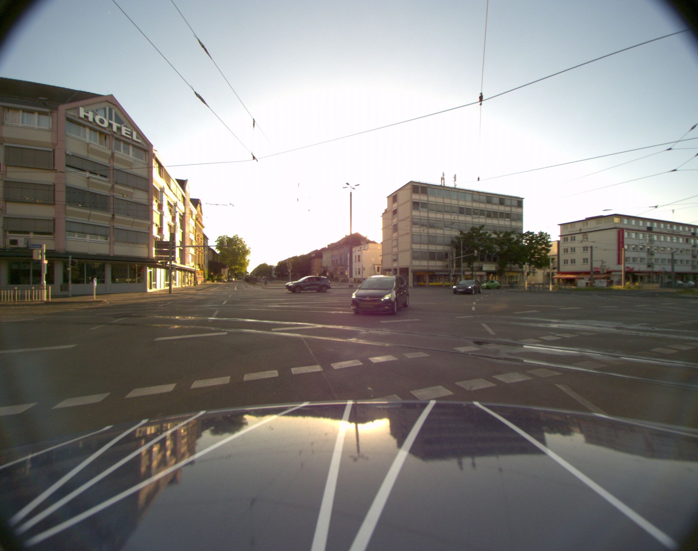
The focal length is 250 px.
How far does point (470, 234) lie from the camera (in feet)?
139

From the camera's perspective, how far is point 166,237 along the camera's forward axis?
3264 cm

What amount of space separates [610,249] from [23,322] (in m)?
82.9

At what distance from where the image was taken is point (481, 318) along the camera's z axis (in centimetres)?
945

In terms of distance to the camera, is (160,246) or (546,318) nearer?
(546,318)

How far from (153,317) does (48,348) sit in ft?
13.2

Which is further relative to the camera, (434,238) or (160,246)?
(434,238)

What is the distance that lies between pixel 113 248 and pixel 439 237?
47.0 meters

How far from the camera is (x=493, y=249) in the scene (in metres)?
42.0

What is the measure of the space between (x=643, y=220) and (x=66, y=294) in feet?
333

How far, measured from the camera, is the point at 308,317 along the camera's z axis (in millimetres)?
9754

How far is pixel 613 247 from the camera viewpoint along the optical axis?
5359 cm

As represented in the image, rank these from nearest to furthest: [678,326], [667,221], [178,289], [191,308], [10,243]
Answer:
[678,326]
[191,308]
[10,243]
[178,289]
[667,221]

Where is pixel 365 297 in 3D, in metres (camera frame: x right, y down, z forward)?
(0.66, 0.84, 10.41)

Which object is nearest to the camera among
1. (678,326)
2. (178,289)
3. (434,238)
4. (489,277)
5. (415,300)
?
(678,326)

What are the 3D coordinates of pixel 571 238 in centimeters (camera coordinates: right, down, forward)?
(5513, -986, 6105)

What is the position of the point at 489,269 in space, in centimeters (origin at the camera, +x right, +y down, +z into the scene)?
(2794, -183, 4914)

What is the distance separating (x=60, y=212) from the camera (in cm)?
2113

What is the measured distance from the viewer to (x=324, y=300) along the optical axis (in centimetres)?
1757

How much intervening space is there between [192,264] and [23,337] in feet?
167

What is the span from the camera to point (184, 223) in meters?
43.1

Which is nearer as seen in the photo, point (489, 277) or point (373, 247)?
point (489, 277)

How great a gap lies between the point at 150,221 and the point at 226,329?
91.2ft
